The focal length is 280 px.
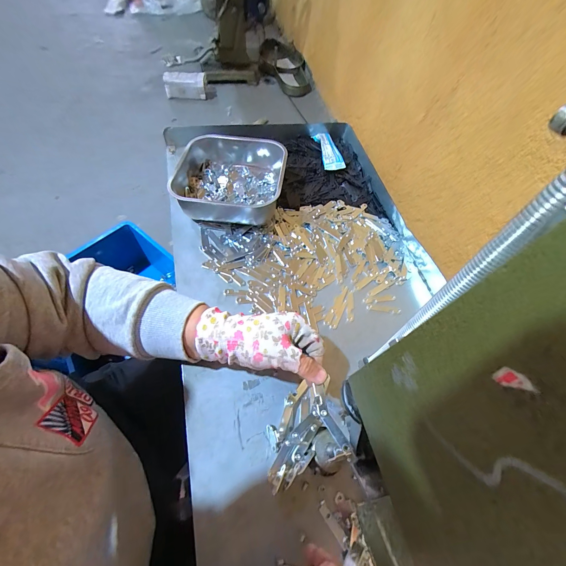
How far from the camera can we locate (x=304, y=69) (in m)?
2.22

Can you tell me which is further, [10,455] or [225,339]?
[225,339]

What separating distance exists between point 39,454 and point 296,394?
24.6cm

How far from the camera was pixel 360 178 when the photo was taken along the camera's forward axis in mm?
569

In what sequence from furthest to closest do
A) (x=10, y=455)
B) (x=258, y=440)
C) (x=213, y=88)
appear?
(x=213, y=88)
(x=258, y=440)
(x=10, y=455)

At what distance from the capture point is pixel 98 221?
1.57 metres

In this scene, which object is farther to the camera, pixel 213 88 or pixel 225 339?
pixel 213 88

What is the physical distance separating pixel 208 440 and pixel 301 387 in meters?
0.12

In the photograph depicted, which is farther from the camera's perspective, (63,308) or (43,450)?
(63,308)

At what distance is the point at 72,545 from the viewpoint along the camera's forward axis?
214mm

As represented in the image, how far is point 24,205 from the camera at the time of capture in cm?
146.8

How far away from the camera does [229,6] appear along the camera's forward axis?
1705mm

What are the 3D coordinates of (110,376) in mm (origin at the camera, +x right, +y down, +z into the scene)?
(-310, 169, 505)

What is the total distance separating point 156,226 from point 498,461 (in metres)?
1.81

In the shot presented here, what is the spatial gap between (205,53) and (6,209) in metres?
1.75

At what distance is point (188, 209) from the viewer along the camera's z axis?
17.54 inches

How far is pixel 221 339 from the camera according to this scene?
294 millimetres

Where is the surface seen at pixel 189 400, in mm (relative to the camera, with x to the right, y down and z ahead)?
(-112, 141, 337)

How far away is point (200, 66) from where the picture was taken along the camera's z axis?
2.17 m

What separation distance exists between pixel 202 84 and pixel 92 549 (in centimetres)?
237.7

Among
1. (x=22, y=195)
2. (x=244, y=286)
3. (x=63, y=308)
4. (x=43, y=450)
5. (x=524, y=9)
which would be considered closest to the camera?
(x=43, y=450)

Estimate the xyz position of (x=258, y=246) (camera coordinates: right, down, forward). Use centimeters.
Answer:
(-4.1, -6.1, 46.2)

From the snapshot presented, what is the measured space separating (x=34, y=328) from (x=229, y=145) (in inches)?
16.43
